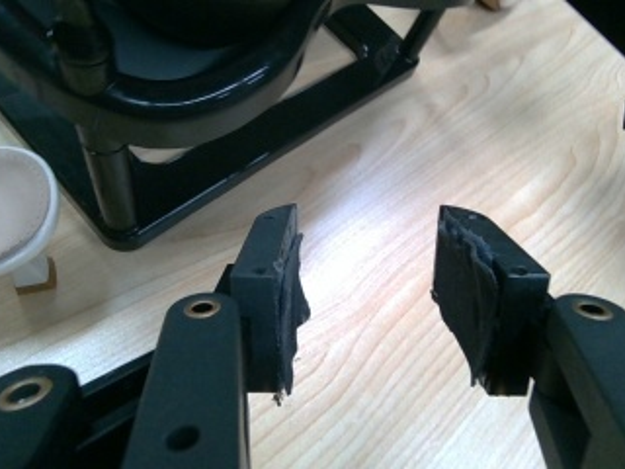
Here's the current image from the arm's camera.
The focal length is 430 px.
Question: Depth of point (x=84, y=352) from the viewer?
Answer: about 19.3 cm

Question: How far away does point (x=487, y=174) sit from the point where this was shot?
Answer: about 31.7 cm

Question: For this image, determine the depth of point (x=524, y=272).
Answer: about 7.4 cm

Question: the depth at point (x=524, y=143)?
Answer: about 34.6 cm

